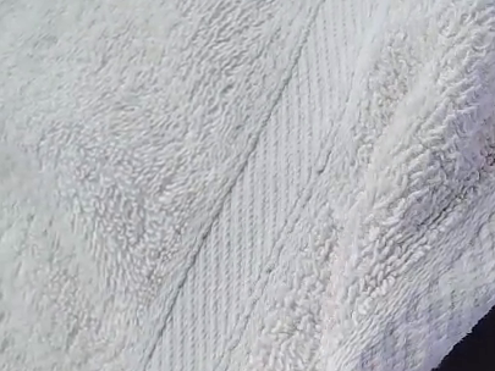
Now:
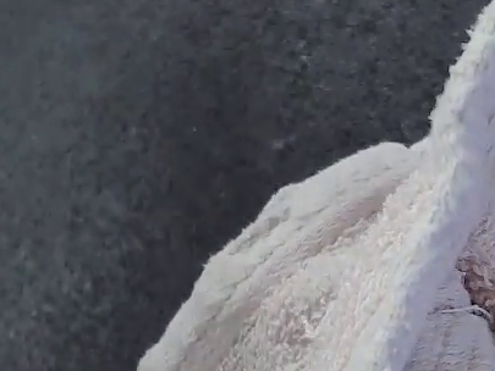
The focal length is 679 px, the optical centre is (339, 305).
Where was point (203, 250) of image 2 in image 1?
out of view
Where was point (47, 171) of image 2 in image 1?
out of view
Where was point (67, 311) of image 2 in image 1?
out of view
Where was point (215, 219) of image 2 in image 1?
out of view
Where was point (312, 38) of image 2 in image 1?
out of view
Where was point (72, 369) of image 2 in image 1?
out of view
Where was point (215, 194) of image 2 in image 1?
out of view
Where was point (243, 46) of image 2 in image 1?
out of view
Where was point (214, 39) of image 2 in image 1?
out of view
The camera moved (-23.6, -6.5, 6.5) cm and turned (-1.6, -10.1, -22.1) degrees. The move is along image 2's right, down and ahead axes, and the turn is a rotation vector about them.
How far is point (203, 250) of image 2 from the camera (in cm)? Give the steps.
In image 1: out of view, so can't triangulate
Depth ≈ 21.6 cm
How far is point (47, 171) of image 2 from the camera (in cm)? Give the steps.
In image 1: out of view, so can't triangulate
Depth ≈ 26.0 cm
